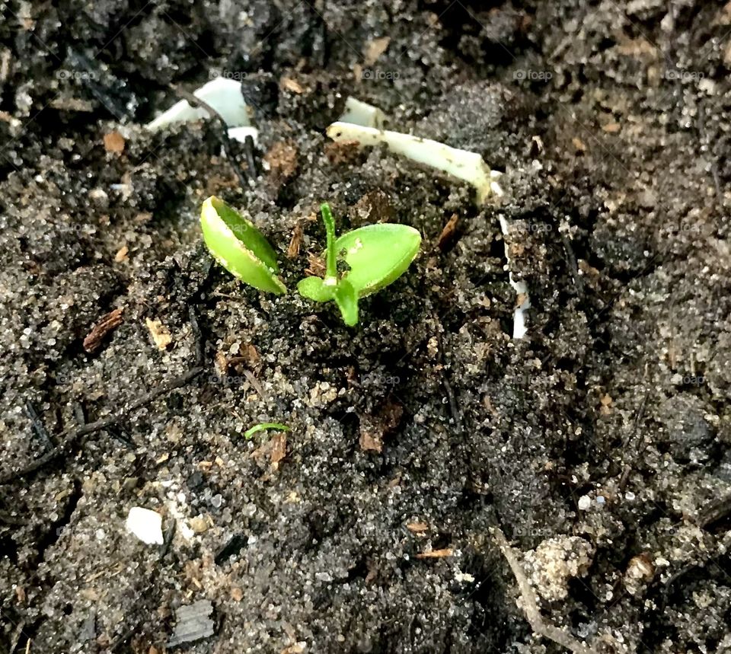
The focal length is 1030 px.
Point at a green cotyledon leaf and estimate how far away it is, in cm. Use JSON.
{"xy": [240, 247], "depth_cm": 9.7}
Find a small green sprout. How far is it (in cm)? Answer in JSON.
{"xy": [349, 250], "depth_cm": 10.1}
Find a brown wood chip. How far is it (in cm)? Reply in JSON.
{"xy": [102, 330], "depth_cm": 10.6}
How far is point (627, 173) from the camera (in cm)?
11.4
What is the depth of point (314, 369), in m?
0.10
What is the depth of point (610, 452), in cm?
10.5
